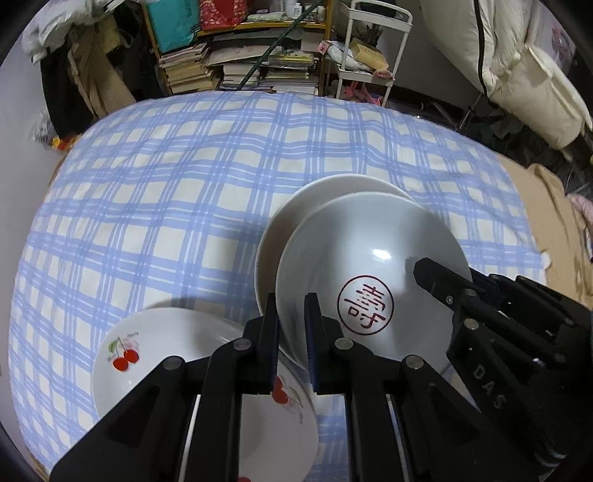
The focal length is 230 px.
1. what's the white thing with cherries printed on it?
a plate
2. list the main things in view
bowls, plate, checked cloth, black gripper, shelf, cart
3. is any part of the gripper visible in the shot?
yes, it is
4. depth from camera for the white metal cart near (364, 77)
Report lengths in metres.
0.587 m.
